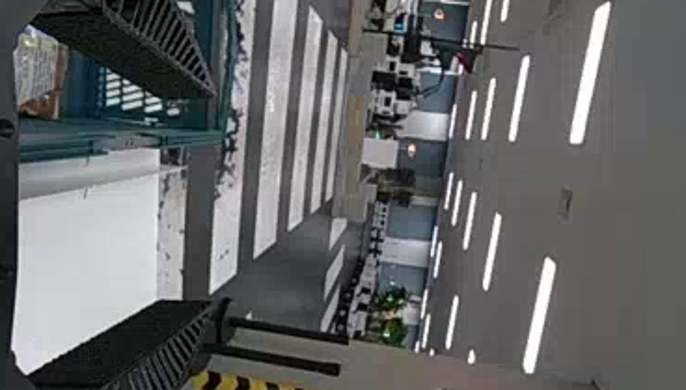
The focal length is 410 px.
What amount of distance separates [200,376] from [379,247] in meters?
11.722

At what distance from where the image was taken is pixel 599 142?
3313 mm

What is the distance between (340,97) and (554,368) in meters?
4.359

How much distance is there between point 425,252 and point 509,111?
7.972 meters

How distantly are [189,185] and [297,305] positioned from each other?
10.770 feet

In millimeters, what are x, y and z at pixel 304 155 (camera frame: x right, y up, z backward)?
(-410, 426, -4435)

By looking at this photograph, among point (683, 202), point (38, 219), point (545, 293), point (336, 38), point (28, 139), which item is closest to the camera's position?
point (28, 139)

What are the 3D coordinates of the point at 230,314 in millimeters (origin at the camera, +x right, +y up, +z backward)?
(-813, -866, -2940)

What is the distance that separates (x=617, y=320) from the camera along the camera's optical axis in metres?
2.681

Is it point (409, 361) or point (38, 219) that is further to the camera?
point (409, 361)

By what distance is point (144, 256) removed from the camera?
1.975 ft

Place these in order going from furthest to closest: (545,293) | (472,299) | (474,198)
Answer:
(474,198) > (472,299) > (545,293)

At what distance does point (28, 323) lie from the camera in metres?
0.425

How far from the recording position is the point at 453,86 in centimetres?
1287.0

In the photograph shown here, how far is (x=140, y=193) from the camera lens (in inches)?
22.61

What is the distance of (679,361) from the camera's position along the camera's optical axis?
2.071 m

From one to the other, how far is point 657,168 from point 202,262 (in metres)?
2.900

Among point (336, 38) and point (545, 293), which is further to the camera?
point (336, 38)

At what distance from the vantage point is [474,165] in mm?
8831

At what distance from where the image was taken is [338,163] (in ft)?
21.943

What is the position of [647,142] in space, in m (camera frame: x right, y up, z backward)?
(2.050, 0.352, -2.630)

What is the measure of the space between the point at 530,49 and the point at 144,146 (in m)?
6.480

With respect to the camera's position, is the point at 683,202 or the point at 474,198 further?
the point at 474,198
